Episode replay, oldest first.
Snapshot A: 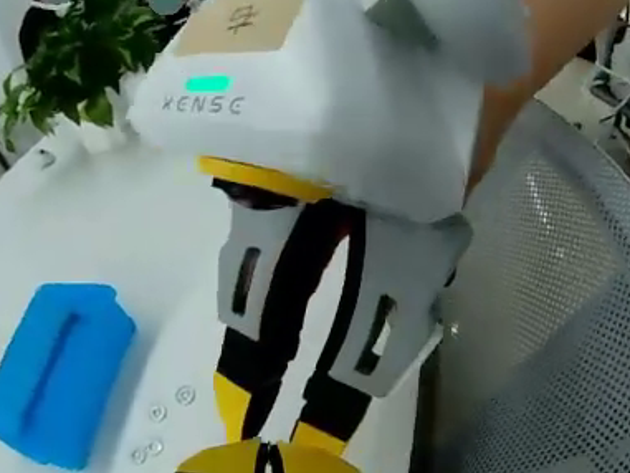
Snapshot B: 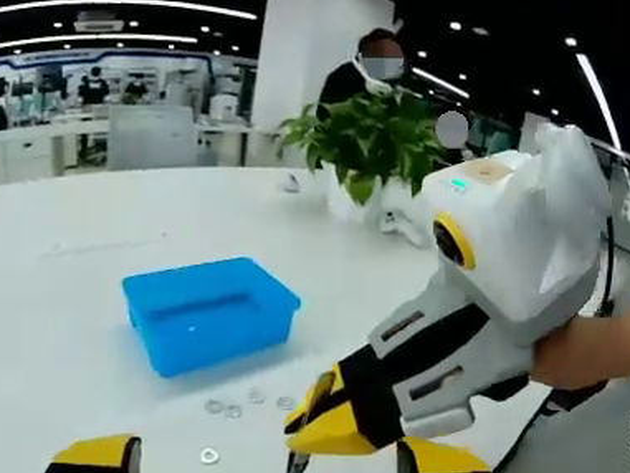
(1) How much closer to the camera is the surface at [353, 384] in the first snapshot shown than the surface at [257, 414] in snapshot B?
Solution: 16.7 centimetres
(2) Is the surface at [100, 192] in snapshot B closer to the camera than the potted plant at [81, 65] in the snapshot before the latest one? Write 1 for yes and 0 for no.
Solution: 0
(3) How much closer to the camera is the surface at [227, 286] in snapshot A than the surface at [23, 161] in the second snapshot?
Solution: 154.1 centimetres
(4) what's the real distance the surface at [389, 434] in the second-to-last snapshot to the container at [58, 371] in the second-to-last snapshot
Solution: 31.1 centimetres
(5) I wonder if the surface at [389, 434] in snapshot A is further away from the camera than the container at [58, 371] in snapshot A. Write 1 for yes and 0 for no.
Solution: 0
